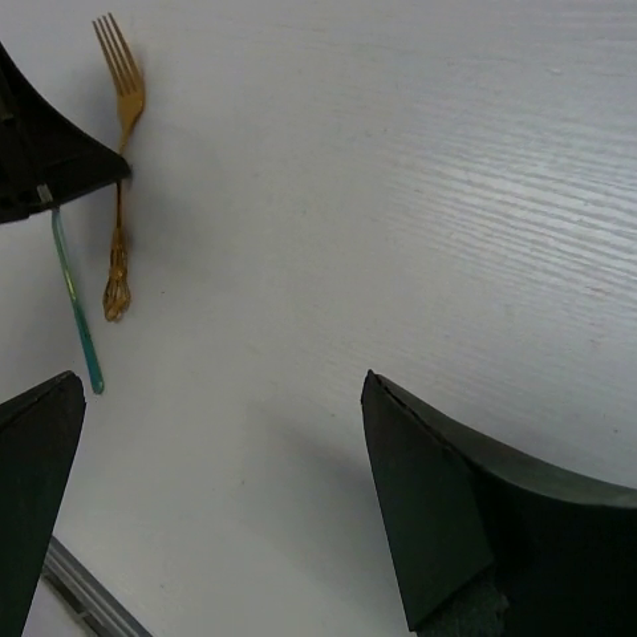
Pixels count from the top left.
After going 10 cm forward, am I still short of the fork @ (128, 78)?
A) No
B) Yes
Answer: B
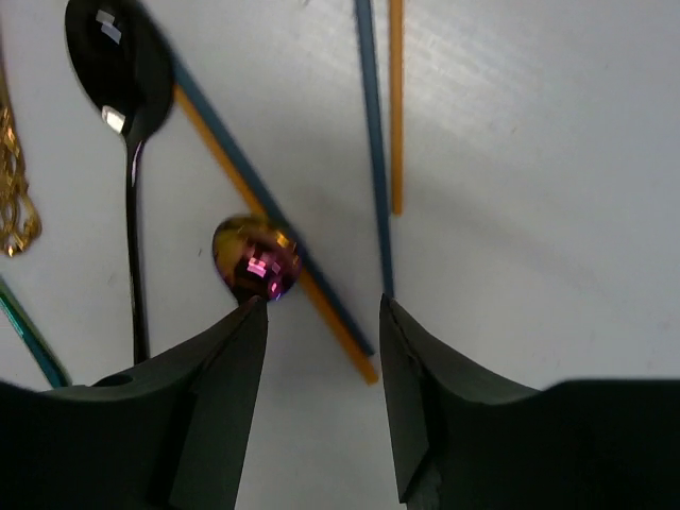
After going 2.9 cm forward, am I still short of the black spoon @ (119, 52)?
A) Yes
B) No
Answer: A
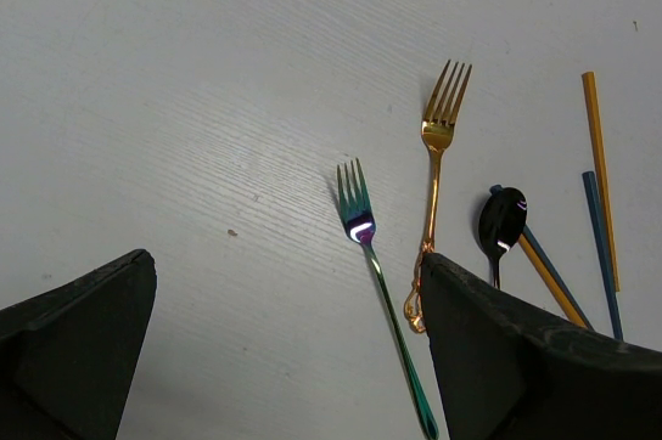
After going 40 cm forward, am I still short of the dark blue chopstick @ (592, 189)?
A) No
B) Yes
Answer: A
